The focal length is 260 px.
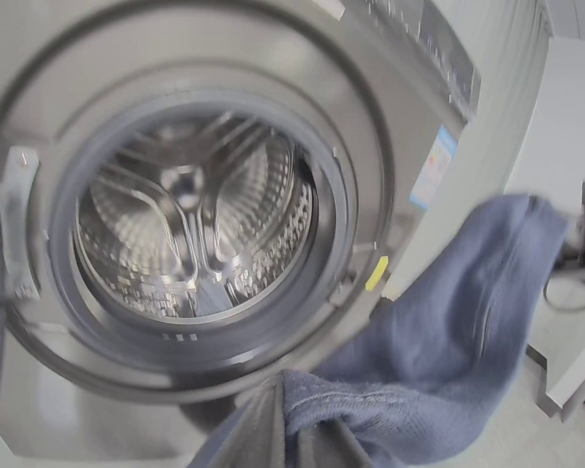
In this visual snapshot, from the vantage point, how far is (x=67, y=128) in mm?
144

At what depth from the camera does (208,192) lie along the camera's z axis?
19.62 inches

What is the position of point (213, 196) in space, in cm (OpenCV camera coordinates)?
(-15.9, -7.7, 50.8)

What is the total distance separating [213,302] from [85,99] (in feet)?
1.359

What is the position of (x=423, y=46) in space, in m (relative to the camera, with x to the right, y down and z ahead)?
(0.147, -0.211, 0.236)

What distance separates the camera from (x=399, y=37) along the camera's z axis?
0.224m

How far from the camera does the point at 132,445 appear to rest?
304mm

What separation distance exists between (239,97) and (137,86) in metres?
0.079

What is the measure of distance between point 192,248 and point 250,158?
231 millimetres

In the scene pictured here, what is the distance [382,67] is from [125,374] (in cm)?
44.9

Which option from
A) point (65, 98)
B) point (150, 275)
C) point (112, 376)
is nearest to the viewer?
point (65, 98)

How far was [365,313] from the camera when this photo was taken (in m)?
0.431

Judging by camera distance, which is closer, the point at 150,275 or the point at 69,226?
the point at 69,226

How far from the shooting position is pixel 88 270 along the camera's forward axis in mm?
251

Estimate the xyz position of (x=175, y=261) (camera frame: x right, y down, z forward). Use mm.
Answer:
(-259, 60, 542)

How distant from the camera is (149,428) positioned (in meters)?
0.302

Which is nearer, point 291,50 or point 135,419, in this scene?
point 291,50

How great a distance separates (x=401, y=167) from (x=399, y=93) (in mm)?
94

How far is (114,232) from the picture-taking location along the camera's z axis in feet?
1.448

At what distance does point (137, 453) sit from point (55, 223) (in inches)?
17.04

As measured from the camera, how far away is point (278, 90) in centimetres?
21.2

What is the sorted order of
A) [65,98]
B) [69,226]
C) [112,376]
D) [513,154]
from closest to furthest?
[65,98] < [69,226] < [112,376] < [513,154]

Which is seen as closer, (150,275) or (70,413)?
(70,413)
